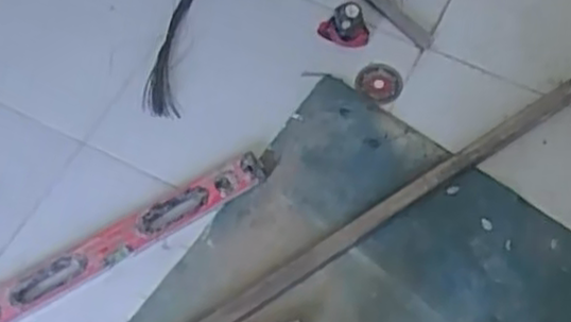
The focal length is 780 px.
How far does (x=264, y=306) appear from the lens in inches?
54.07

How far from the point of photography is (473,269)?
1411 mm

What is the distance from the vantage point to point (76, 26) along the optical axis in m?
1.783

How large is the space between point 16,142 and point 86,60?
23.2cm

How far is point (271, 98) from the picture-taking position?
61.76 inches

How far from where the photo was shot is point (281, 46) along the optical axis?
1.615 meters

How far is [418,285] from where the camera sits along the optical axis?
138.5 centimetres

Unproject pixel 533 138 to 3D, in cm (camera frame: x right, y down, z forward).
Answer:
(48.8, -4.3, 149.0)

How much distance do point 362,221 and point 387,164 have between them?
0.501 ft

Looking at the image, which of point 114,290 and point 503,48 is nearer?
point 114,290

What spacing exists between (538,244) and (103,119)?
2.851 feet

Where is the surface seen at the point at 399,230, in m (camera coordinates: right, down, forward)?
(0.213, 0.128, 1.441)

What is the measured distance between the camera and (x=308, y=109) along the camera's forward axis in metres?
1.569

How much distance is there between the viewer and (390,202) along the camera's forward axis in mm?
1394

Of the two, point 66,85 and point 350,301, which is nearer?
point 350,301

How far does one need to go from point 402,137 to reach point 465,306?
1.143 feet

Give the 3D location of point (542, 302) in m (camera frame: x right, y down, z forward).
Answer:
(0.461, 0.254, 1.372)

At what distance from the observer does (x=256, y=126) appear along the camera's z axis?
5.075 ft

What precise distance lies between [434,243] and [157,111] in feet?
1.959

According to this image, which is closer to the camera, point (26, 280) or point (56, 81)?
point (26, 280)

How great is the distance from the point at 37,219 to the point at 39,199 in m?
0.040
